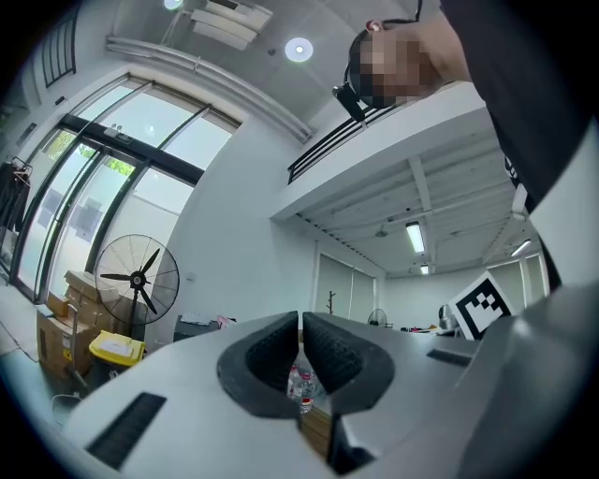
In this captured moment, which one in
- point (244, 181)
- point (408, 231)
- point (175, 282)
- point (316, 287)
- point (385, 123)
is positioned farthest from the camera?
point (316, 287)

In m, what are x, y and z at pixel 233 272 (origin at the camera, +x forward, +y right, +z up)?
(1.864, -0.944, -0.471)

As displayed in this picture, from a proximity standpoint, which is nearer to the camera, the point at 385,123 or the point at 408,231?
the point at 385,123

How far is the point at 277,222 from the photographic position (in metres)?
2.561

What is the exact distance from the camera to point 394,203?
200.4 cm

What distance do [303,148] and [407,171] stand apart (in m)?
2.851

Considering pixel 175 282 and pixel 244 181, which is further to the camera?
pixel 244 181

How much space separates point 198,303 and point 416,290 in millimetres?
6826

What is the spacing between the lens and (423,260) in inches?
152.49

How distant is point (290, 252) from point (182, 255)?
1.729 m

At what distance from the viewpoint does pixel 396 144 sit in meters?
0.951

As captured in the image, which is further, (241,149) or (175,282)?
(241,149)

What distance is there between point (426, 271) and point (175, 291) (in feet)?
19.525

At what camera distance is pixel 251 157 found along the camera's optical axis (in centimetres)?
244.7

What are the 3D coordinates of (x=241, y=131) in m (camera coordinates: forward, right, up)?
(2.387, -1.230, 2.252)

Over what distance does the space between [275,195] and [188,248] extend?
174.7 centimetres

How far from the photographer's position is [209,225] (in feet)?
5.785

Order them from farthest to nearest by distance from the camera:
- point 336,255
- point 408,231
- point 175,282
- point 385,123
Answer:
point 336,255, point 408,231, point 175,282, point 385,123

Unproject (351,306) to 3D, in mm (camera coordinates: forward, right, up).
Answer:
(3820, 1514, -1985)

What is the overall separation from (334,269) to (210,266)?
2833 millimetres

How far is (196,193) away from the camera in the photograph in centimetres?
169.8

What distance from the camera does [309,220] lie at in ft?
9.590

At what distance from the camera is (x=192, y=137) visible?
2.047m
